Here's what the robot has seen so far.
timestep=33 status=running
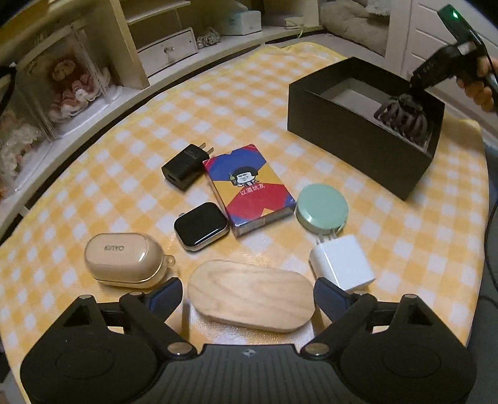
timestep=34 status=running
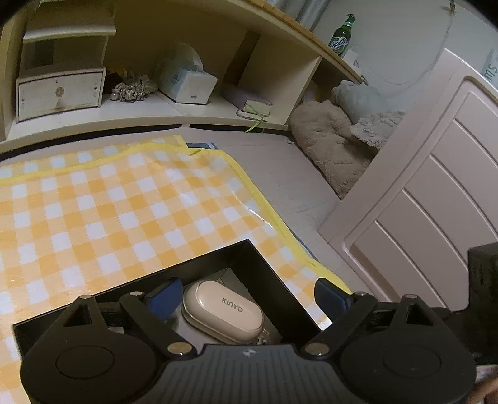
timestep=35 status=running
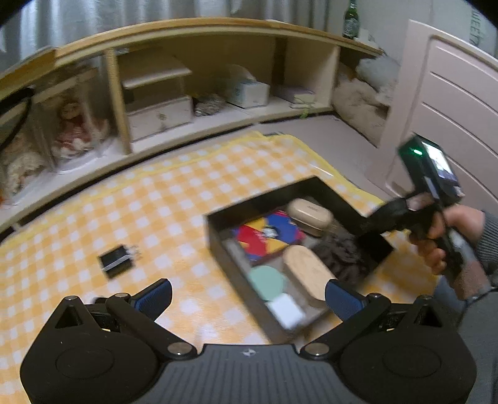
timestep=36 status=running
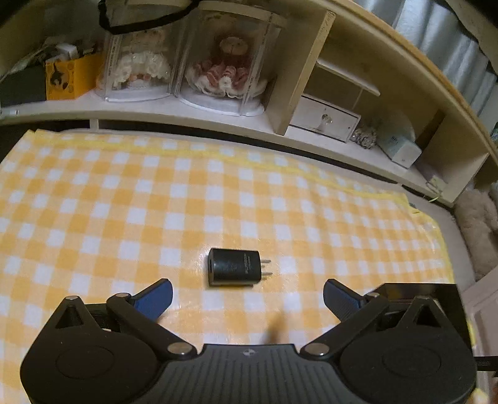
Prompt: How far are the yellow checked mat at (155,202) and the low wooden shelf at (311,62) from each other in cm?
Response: about 30.6 cm

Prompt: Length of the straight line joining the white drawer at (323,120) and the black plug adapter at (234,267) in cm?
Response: about 38.2 cm

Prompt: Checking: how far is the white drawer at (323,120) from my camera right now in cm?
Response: about 42.6 cm

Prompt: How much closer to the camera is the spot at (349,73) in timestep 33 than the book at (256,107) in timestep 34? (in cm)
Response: 27.9 cm

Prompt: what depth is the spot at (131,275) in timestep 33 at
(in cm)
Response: about 15.5 cm

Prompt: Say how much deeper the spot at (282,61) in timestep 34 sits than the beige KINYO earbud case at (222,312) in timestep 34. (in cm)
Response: about 38.8 cm

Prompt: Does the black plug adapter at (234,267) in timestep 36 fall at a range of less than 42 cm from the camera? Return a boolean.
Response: true

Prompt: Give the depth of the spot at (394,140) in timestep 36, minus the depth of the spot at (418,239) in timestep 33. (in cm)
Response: 33.5 cm

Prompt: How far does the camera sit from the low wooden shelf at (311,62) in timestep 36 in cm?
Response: about 28.5 cm

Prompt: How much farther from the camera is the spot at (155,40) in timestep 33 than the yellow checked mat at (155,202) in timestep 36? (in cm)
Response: 13.4 cm

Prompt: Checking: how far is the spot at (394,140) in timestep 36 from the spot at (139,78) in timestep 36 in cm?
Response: about 64.0 cm

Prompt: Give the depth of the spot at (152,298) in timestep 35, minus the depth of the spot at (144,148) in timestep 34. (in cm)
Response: -16.7 cm

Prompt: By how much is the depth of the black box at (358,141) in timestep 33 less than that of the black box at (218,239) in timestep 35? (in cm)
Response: 5.4 cm

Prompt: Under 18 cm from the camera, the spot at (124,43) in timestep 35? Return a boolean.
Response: false

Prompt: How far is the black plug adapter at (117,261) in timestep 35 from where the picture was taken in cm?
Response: about 26.9 cm

